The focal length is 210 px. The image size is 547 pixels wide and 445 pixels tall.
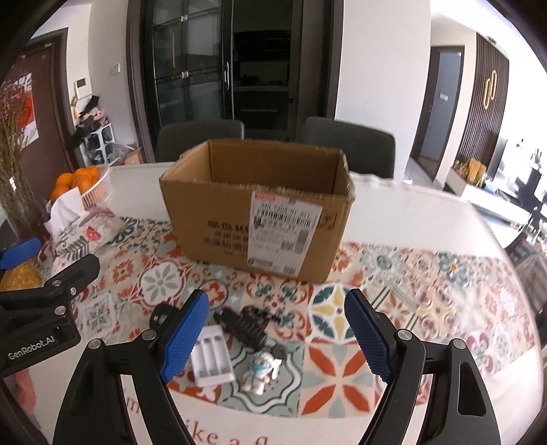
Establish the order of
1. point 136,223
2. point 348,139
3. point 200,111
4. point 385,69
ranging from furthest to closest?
point 200,111 → point 385,69 → point 348,139 → point 136,223

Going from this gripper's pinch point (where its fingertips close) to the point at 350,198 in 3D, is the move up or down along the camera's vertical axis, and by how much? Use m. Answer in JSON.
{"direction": "up", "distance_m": 0.074}

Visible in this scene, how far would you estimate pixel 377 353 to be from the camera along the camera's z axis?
0.07m

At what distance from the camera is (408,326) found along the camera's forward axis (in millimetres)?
249

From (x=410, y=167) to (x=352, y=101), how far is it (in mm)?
2186

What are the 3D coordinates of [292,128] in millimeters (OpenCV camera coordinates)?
(126, -834, 1491)

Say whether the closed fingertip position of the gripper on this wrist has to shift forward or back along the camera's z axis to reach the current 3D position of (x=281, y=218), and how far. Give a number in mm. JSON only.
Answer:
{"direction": "forward", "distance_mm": 101}

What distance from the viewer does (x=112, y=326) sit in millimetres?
229

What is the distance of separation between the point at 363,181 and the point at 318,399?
54.1 centimetres

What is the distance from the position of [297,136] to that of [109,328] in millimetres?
1654

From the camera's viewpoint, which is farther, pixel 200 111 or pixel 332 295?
pixel 200 111

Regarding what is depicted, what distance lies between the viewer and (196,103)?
50.91 inches

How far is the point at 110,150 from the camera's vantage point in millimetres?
1318

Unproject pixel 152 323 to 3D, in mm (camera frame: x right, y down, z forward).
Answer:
(-161, 114, 223)

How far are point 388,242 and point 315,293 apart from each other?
19.9 cm

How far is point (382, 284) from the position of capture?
30.6 centimetres

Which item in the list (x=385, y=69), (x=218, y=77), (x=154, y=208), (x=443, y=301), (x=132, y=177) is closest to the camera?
(x=443, y=301)

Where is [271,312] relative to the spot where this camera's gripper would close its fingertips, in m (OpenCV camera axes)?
(-0.008, 0.067, 0.143)

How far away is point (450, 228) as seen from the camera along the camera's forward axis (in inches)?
16.53

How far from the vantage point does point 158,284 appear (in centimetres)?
29.5

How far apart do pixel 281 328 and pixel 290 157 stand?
10.14 inches

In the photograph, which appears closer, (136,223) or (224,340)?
(224,340)

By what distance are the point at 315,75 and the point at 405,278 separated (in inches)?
58.21

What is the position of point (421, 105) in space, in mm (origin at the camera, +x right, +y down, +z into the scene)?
(985, -886, 969)

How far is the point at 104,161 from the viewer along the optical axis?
51.76 inches

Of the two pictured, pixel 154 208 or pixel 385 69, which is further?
pixel 385 69

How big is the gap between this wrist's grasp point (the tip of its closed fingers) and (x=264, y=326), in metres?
0.15
